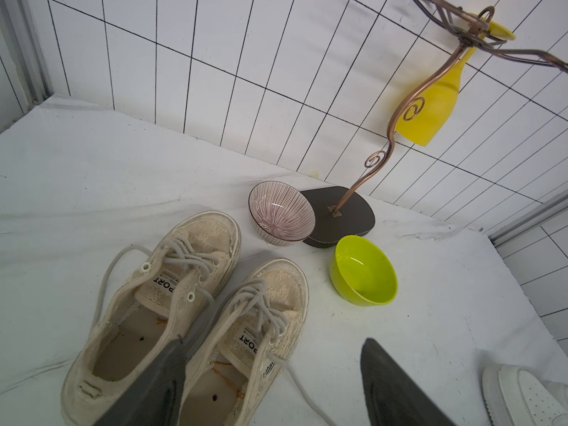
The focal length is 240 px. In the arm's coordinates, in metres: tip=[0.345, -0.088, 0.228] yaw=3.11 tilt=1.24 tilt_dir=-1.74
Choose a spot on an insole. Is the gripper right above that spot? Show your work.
Insole: pixel (138, 334)
Where the gripper would land: (191, 404)
Offset right in the picture ≈ -0.062 m
Offset up in the picture ≈ 0.051 m
Picture right, in the arm's axes = (cos(yaw), sin(yaw)) = (cos(3.11), sin(3.11)) = (-1.000, 0.032)
Picture up, in the arm's axes = (-sin(yaw), cos(yaw)) = (-0.032, -1.000)
Move = offset right · picture right + offset up · picture up = -0.062 · (-1.000, 0.032) + 0.051 · (-0.032, -1.000) = (0.060, -0.053) m
New position = tip + move = (0.345, -0.088) + (0.060, -0.053) = (0.405, -0.141) m
Length of the move = √(0.060² + (-0.053)²) = 0.080 m
Lined up (within 0.02 m)? 0.080 ≥ 0.02, so no
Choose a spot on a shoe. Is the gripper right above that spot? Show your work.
Shoe: pixel (155, 308)
Where the gripper would land: (191, 404)
Offset right in the picture ≈ -0.052 m
Offset up in the picture ≈ 0.067 m
Picture right, in the arm's axes = (cos(yaw), sin(yaw)) = (cos(3.11), sin(3.11)) = (-1.000, 0.032)
Picture up, in the arm's axes = (-sin(yaw), cos(yaw)) = (-0.032, -1.000)
Move = offset right · picture right + offset up · picture up = -0.052 · (-1.000, 0.032) + 0.067 · (-0.032, -1.000) = (0.050, -0.069) m
New position = tip + move = (0.345, -0.088) + (0.050, -0.069) = (0.395, -0.157) m
Length of the move = √(0.050² + (-0.069)²) = 0.085 m
Lined up (within 0.02 m)? 0.085 ≥ 0.02, so no
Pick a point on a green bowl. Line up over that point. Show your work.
Green bowl: pixel (363, 277)
Where the gripper would land: (191, 404)
Offset right in the picture ≈ 0.261 m
Offset up in the picture ≈ 0.177 m
Picture right, in the arm's axes = (cos(yaw), sin(yaw)) = (cos(3.11), sin(3.11)) = (-1.000, 0.032)
Picture up, in the arm's axes = (-sin(yaw), cos(yaw)) = (-0.032, -1.000)
Move = offset right · picture right + offset up · picture up = 0.261 · (-1.000, 0.032) + 0.177 · (-0.032, -1.000) = (-0.267, -0.169) m
New position = tip + move = (0.345, -0.088) + (-0.267, -0.169) = (0.078, -0.257) m
Length of the move = √((-0.267)² + (-0.169)²) = 0.316 m
Lined up before the move (within 0.02 m)? 0.316 ≥ 0.02, so no
